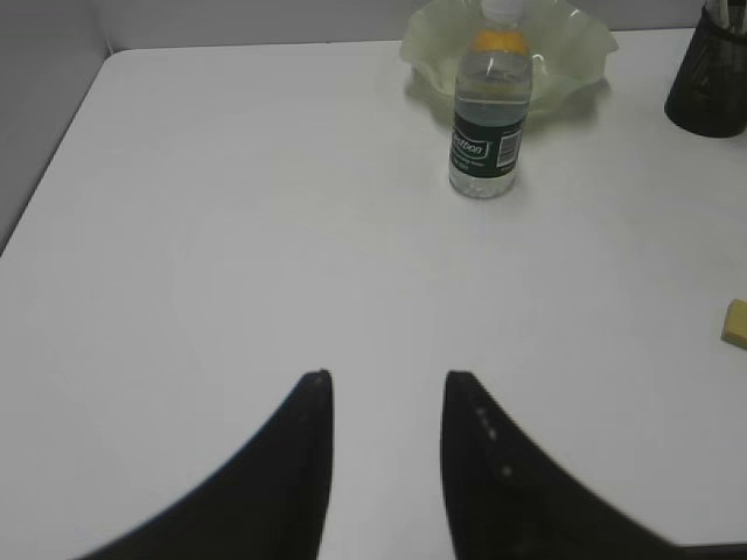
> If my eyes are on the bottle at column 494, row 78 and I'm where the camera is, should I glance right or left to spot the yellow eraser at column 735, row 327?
Right.
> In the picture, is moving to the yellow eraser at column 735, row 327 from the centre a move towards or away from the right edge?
Towards.
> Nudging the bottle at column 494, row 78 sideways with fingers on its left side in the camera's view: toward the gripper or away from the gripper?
Away from the gripper.
